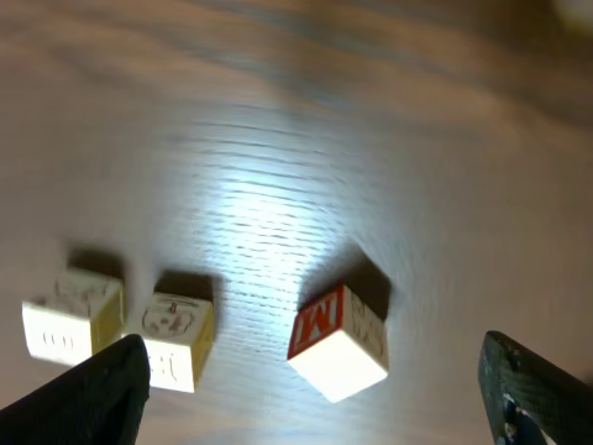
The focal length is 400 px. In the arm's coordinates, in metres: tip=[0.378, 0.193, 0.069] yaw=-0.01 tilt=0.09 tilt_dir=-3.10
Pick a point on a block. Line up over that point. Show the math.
Block: at (339, 357)
Spot straight below the gripper: (325, 223)
Error right in the image ≈ 0.007 m
Error up in the image ≈ -0.045 m
Image right, in the arm's axes = (cos(yaw), sin(yaw)) = (cos(-0.01), sin(-0.01)) = (1.000, -0.010)
Image up, in the arm's axes = (-sin(yaw), cos(yaw)) = (0.010, 1.000)
Move = error right × image right + error up × image up = 0.007 × (1.000, -0.010) + (-0.045) × (0.010, 1.000) = (0.007, -0.045) m
Target = tip + move = (0.378, 0.193) + (0.007, -0.045) = (0.385, 0.148) m
Length of the move = √(0.007² + (-0.045)²) = 0.046 m
Already lined up (within 0.02 m)? 0.046 ≥ 0.02, so no
